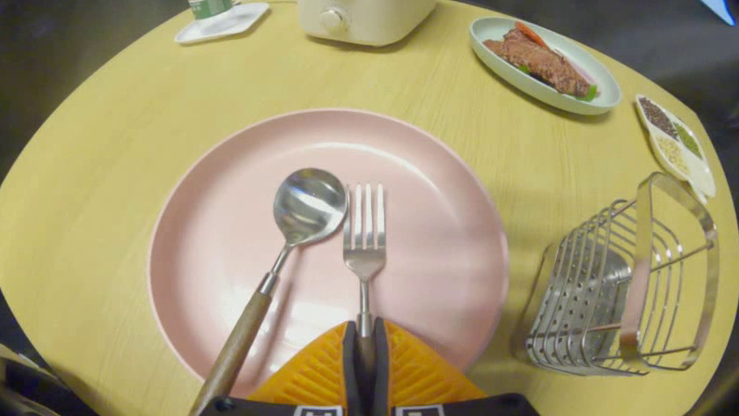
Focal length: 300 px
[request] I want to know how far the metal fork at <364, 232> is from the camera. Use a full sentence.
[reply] The estimated depth of the metal fork at <364, 232> from the camera is 7.2 inches.
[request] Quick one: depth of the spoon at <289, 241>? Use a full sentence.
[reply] From the lens, the spoon at <289, 241> is about 6.9 inches away.
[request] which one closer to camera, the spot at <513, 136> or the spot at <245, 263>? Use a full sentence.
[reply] Weighing the spot at <513, 136> against the spot at <245, 263> for camera distance, the nearer is the spot at <245, 263>.
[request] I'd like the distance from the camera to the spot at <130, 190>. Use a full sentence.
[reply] The distance between the lens and the spot at <130, 190> is 8.1 inches.
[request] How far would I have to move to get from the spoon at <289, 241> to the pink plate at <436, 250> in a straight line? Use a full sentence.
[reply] Measured in 3D, the distance from the spoon at <289, 241> to the pink plate at <436, 250> is 3.5 inches.
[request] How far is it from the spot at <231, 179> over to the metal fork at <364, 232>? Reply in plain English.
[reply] Straight-line distance, the spot at <231, 179> to the metal fork at <364, 232>: 4.0 inches.
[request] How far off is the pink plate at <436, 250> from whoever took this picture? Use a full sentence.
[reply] The pink plate at <436, 250> has a depth from the camera of 7.0 inches.
